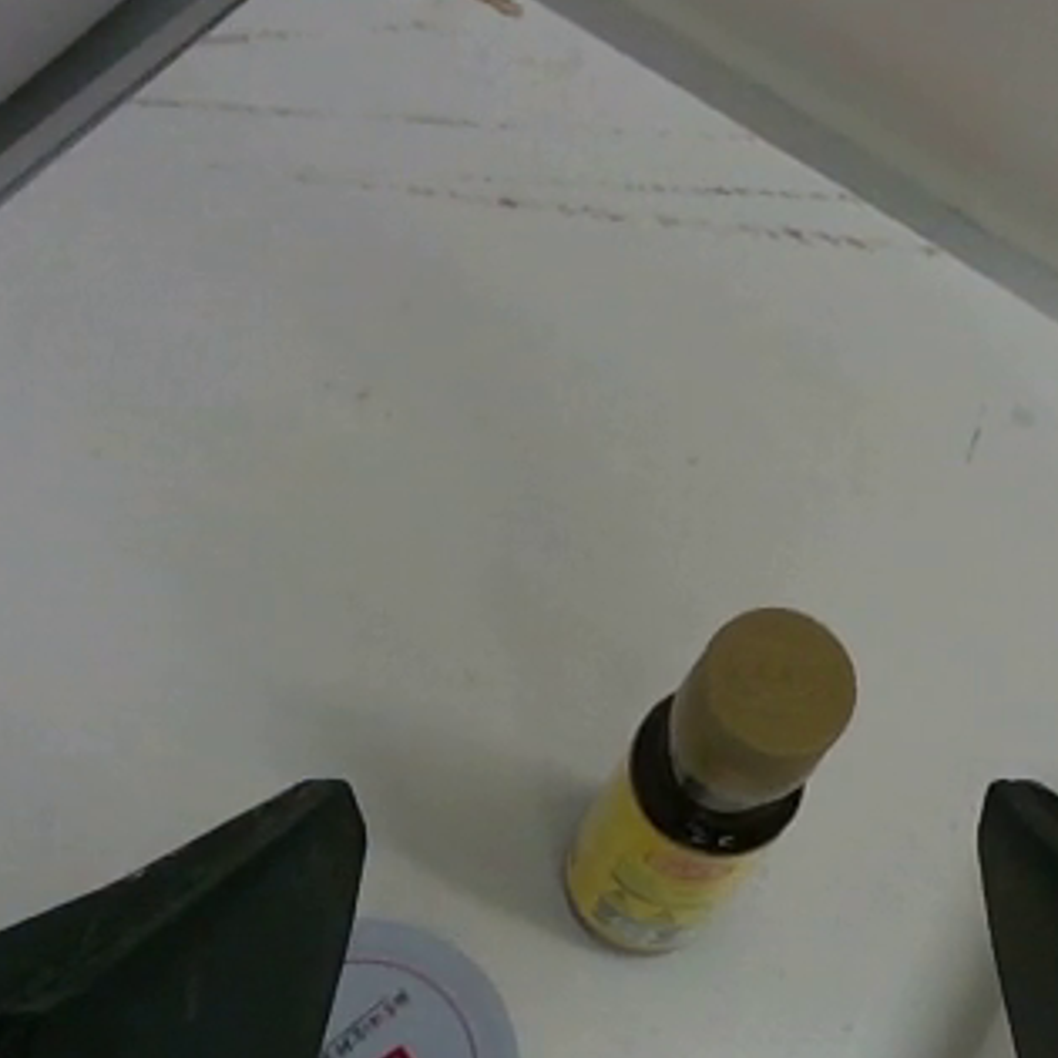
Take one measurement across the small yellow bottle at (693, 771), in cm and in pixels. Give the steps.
Real size ≈ 3.5 cm
Endpoints: (634, 736), (784, 826)
Size in the image = sqrt((784 - 634)^2 + (826 - 736)^2) = 175 px
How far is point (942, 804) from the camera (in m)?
0.389
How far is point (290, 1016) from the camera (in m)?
0.126
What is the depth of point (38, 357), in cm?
38.1
